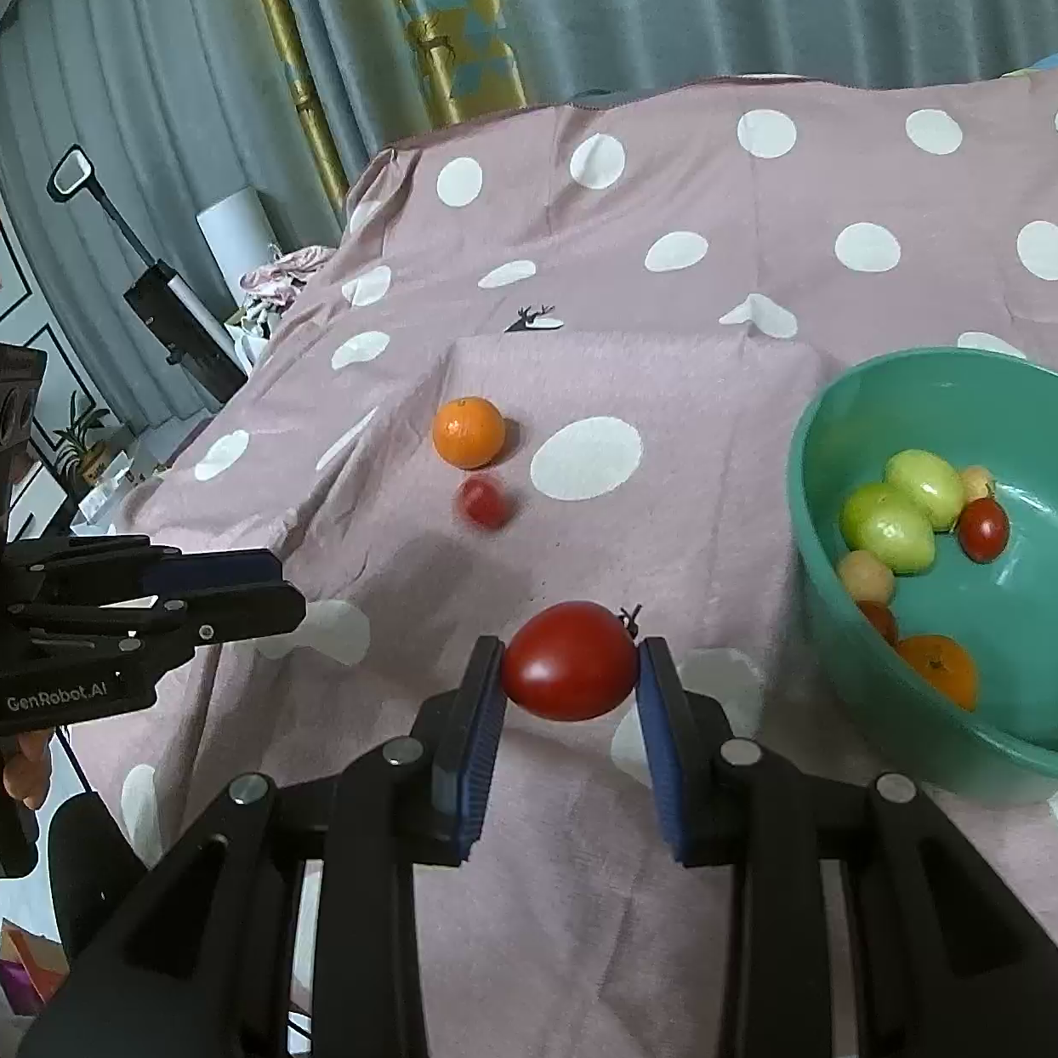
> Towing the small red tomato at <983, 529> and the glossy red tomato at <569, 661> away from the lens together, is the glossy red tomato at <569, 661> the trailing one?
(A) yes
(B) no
A
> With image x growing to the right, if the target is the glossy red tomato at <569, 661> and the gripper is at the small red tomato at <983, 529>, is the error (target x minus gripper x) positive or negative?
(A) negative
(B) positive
A
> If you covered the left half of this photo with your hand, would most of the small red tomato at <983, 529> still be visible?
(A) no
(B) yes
B
